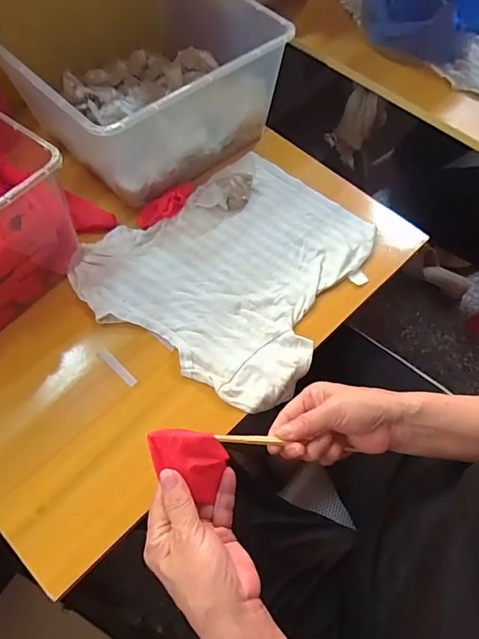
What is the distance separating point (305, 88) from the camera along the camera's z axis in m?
1.123

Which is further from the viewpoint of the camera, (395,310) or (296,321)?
(395,310)

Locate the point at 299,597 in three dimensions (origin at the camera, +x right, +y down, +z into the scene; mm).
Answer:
(58, 269, 372)

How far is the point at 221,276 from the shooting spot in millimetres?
533

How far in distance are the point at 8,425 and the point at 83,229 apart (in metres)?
0.265

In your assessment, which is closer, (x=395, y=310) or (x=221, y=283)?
(x=221, y=283)

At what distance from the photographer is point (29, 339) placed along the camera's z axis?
1.646 ft

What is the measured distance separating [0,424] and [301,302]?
0.365m

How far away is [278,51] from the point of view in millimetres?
546

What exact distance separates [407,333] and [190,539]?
35.39 inches

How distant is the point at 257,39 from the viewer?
614 millimetres

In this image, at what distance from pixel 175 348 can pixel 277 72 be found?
1.261 ft

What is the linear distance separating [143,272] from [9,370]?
19.1cm

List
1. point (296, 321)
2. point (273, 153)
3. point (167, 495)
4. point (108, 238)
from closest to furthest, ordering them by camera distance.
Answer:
point (167, 495)
point (296, 321)
point (108, 238)
point (273, 153)

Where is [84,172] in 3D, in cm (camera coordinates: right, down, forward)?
(-21.9, -20.4, 63.3)

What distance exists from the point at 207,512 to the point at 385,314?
2.783 ft

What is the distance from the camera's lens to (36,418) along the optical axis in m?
0.456

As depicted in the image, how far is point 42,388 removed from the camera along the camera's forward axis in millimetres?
471

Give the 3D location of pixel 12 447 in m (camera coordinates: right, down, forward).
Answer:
(-0.238, 0.137, 0.439)

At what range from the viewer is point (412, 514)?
0.379m

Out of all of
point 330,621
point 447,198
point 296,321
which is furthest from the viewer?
point 447,198

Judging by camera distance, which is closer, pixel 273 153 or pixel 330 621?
pixel 330 621

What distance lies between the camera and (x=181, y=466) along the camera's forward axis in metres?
0.337
